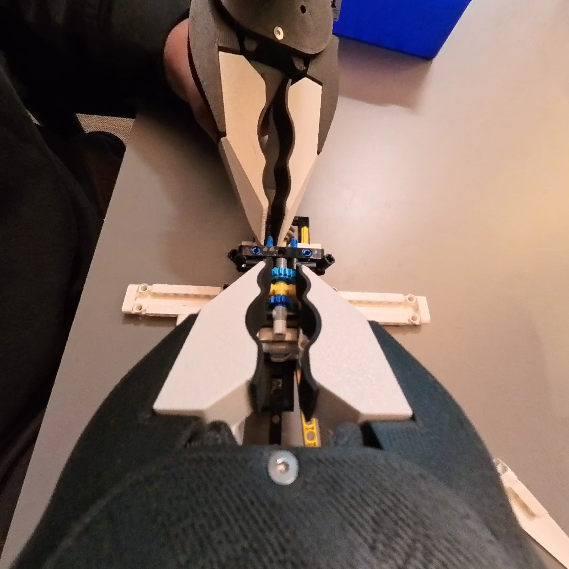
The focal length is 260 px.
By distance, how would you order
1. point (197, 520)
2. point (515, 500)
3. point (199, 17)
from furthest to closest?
point (515, 500)
point (199, 17)
point (197, 520)

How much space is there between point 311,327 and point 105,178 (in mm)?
377

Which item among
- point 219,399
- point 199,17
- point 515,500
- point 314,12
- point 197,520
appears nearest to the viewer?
point 197,520

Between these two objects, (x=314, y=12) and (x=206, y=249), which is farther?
(x=206, y=249)

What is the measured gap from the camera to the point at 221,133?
0.466ft

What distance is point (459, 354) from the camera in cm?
20.1

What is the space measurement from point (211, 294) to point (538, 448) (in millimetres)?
267

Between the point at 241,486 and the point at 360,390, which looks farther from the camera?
the point at 360,390

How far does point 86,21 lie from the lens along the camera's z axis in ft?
0.68

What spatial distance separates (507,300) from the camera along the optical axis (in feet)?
0.71

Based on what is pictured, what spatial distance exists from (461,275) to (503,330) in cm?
5.4

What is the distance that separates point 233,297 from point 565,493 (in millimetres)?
269

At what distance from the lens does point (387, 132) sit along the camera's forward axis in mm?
261

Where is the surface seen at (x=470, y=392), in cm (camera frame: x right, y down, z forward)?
(14.1, 8.3, 19.3)

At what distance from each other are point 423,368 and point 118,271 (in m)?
0.22

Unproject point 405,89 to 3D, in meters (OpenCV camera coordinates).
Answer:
(0.128, -0.207, 0.278)

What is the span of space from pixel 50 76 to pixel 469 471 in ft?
1.34

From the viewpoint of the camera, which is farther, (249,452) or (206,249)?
(206,249)

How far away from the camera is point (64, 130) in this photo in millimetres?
380

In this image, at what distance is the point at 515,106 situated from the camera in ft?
0.91

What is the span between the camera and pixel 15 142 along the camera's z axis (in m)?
0.20

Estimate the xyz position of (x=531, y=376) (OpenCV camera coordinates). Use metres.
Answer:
(0.193, 0.072, 0.198)

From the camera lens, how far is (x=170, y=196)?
0.23 m
